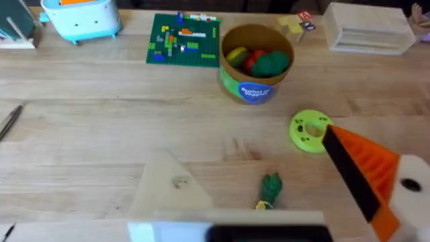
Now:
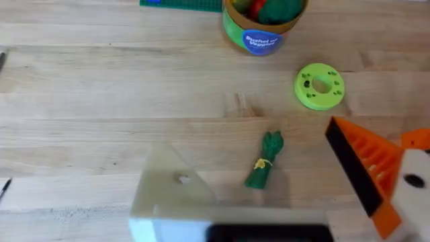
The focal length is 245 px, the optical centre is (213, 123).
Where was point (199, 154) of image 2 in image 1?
hidden
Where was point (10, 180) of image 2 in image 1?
[13, 226]
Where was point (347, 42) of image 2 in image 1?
[334, 90]
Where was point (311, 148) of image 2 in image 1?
[309, 190]
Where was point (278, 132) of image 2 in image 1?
[276, 174]
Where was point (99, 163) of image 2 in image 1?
[102, 208]
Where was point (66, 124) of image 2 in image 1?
[73, 169]
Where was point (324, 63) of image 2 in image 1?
[315, 110]
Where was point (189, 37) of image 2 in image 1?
[190, 89]
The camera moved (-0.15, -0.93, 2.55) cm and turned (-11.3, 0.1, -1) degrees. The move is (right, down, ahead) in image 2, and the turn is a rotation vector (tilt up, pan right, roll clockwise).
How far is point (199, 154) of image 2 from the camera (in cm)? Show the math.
In image 1: hidden, so can't triangulate
Depth by eye ≈ 40.5 cm
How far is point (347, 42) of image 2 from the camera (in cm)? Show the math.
In image 1: (334, 90)
Lens distortion: small
With the camera's turn undone = (334, 90) rotated by (11.3, -0.1, 1) degrees = (340, 41)
Parallax in x = 340 − 347 = -7 px, too small to triangulate
Depth by eye ≈ 51.9 cm
